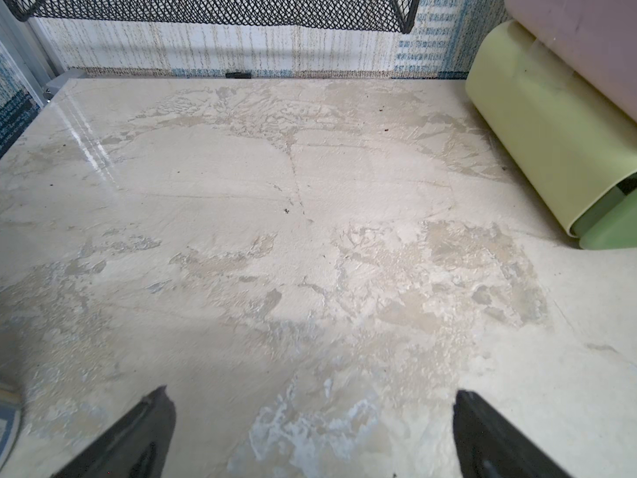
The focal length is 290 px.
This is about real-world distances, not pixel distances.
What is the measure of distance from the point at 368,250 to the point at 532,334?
111 mm

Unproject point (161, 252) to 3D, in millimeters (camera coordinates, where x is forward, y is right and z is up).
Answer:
(202, -109, -9)

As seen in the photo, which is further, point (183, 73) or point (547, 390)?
point (183, 73)

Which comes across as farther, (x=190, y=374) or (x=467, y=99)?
(x=467, y=99)

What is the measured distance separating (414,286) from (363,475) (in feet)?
0.34

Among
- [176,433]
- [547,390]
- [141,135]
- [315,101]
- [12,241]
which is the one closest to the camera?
[176,433]

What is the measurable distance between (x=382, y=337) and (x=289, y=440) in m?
0.07

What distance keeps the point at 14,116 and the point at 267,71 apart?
27.6 cm

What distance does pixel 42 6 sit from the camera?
25.2cm

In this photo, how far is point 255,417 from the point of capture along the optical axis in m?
0.15

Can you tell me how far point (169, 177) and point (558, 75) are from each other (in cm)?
30.7

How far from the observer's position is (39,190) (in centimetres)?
23.0

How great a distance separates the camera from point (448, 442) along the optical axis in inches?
5.70

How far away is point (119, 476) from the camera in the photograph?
0.07m

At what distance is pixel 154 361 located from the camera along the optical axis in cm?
16.0

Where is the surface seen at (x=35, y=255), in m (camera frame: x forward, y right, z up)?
(0.195, -0.191, -0.010)

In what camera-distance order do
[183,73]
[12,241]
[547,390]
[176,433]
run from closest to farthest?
[176,433] → [547,390] → [12,241] → [183,73]

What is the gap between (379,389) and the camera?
0.16 m

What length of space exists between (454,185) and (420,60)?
8.82 inches

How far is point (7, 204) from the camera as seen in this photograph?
0.22m

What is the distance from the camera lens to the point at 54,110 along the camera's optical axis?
298mm

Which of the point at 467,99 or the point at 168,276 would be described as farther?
the point at 467,99

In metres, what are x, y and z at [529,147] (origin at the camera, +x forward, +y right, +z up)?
(0.227, 0.162, 0.066)
